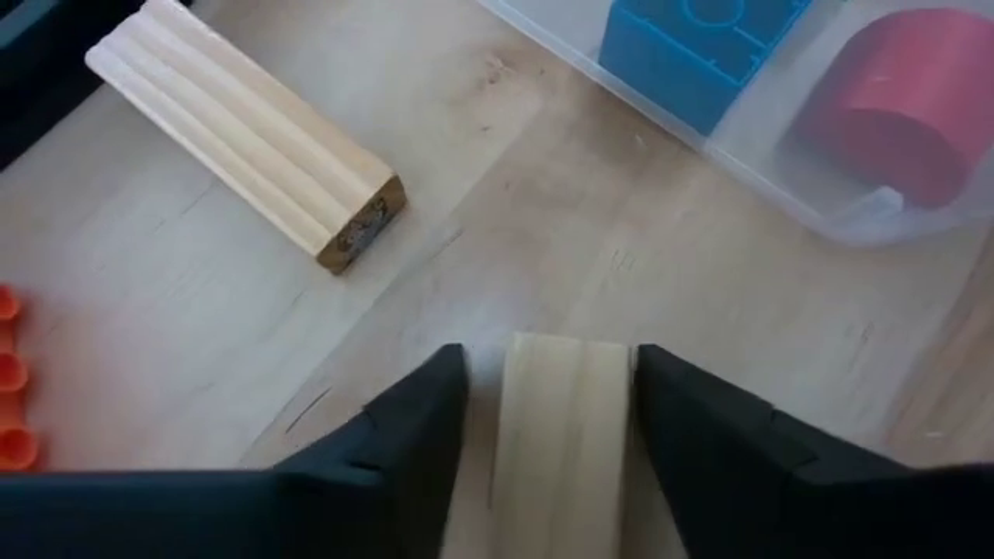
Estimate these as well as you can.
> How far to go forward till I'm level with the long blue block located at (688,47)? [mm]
15 mm
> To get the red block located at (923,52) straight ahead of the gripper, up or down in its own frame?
Up
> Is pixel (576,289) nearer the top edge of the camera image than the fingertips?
Yes
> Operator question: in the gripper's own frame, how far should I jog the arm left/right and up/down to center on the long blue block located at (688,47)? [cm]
Right 2.8 cm; up 6.6 cm
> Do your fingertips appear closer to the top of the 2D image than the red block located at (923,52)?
No
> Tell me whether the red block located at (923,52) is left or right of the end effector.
Right
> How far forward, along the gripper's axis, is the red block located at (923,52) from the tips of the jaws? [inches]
0.8 in
